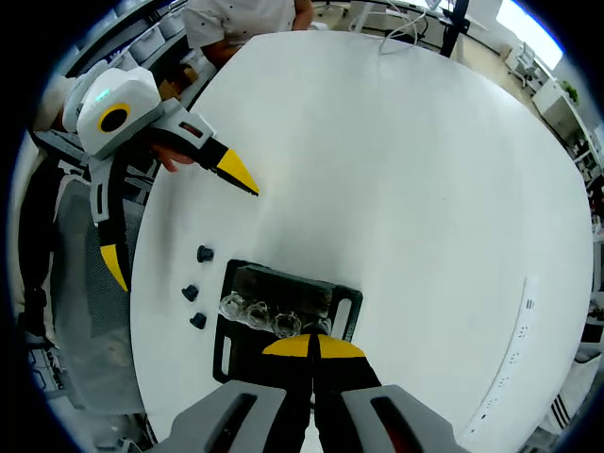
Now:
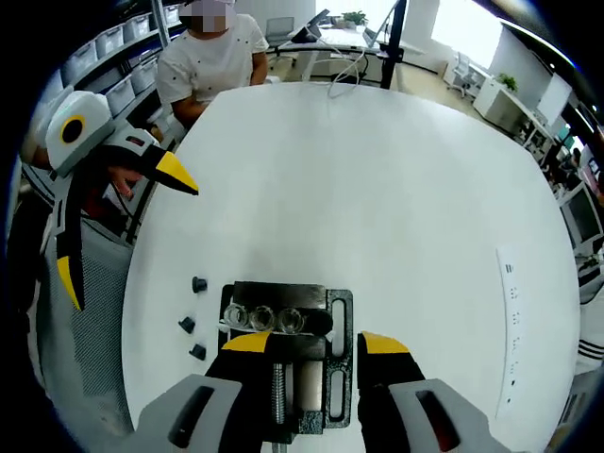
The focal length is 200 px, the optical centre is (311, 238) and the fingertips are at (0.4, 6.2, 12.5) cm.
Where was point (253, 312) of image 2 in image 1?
[251, 307]
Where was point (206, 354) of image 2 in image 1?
[205, 324]
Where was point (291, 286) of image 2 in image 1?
[296, 283]
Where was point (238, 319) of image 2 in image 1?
[235, 312]
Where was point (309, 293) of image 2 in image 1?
[314, 299]
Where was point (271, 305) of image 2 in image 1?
[270, 303]
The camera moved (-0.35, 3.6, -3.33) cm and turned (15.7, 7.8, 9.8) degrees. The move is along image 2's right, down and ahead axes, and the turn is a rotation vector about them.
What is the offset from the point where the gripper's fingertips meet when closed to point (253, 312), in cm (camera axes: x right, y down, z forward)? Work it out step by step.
Match in image 1: (251, 307)
Lens distortion: small
Without the rotation = (251, 307) rotated by (-15.7, -7.8, -9.8) degrees = (228, 397)
Shift in y = 397 - 312 = 85 px
Pixels from centre = 397 - 238 = 159 px
Depth = (focal length * move down - pixels from centre * move ahead) / shift = (200 * 3.6 - 159 * (-3.33)) / 85 = (720 - (-529.47)) / 85 = 1249.47 / 85 = 14.7 cm
Right of the camera ~ -4.6 cm
Down from the camera ~ 5.9 cm
Offset = (right, down, depth) - fingertips = (-4.6, 5.9, 14.7) - (0.4, 6.2, 12.5) = (-5.0, -0.3, 2.2) cm
Between the fingers? no
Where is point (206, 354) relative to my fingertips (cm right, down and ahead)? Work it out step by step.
Match in image 1: (205, 324)
Lens distortion: large, but it has little effect on this depth
Without the rotation = (205, 324) rotated by (-15.7, -7.8, -9.8) degrees = (167, 440)
Shift in y = 440 - 354 = 86 px
Pixels from centre = 440 - 238 = 202 px
Depth = (focal length * move down - pixels from centre * move ahead) / shift = (200 * 3.6 - 202 * (-3.33)) / 86 = (720 - (-672.66)) / 86 = 1392.66 / 86 = 16.2 cm
Right of the camera ~ -10.9 cm
Down from the camera ~ 12.1 cm
Offset = (right, down, depth) - fingertips = (-10.9, 12.1, 16.2) - (0.4, 6.2, 12.5) = (-11.3, 5.9, 3.7) cm
Between the fingers? no
